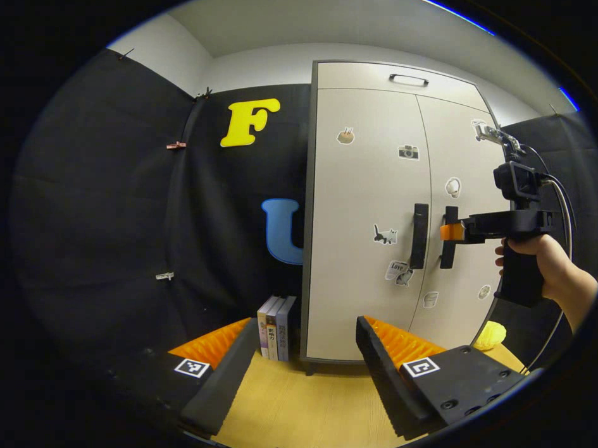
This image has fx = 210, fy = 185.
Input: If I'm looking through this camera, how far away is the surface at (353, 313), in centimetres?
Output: 41.9 centimetres from the camera.
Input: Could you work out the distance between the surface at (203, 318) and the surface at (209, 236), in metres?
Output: roughly 0.541 metres
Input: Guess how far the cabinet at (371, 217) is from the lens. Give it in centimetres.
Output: I'd estimate 40.3 centimetres.
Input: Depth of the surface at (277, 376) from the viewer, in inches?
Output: Looks like 19.4 inches.
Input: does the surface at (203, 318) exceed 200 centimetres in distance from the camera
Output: no
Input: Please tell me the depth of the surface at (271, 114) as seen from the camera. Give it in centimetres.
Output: Depth: 85.5 centimetres.
